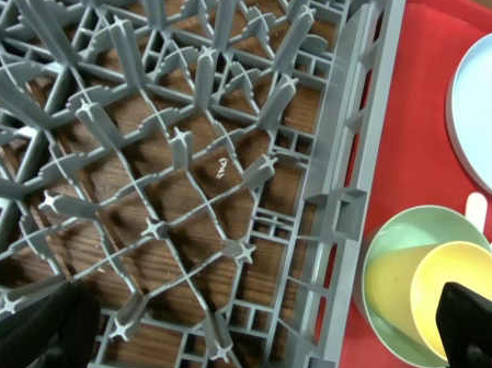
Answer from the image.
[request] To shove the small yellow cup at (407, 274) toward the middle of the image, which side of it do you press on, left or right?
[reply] right
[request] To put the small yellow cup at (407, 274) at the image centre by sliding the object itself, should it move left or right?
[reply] left
